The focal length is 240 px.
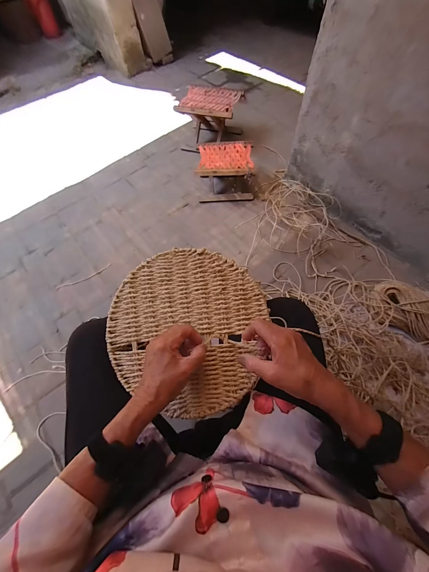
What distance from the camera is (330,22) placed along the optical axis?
757 millimetres

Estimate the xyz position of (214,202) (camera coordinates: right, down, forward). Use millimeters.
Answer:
(-1, -446, 1287)

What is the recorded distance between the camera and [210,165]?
45.02 inches

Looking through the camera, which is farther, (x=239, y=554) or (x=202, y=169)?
(x=202, y=169)

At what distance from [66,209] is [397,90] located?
1.448 m

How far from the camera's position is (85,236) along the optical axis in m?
1.190

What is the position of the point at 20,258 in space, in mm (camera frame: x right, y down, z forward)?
(-929, -133, 1154)

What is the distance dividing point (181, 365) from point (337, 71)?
1089 mm

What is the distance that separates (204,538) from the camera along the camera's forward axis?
0.738 feet

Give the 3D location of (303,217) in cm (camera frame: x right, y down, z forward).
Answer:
(45.0, -34.7, 121.9)

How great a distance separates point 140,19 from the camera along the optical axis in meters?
1.837

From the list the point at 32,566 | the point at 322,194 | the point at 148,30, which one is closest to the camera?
the point at 32,566

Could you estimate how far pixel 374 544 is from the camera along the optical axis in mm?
215

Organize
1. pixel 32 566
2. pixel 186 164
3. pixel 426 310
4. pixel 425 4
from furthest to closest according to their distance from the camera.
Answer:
pixel 186 164
pixel 426 310
pixel 425 4
pixel 32 566

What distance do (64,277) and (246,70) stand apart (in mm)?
2189

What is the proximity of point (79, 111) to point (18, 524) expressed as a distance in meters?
2.413

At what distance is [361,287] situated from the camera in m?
0.995

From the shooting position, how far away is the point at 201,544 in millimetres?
223

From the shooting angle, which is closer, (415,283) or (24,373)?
(24,373)

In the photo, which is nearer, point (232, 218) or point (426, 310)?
point (426, 310)

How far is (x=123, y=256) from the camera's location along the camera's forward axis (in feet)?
3.705

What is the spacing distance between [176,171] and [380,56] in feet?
3.310

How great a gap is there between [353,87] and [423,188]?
1.394 feet
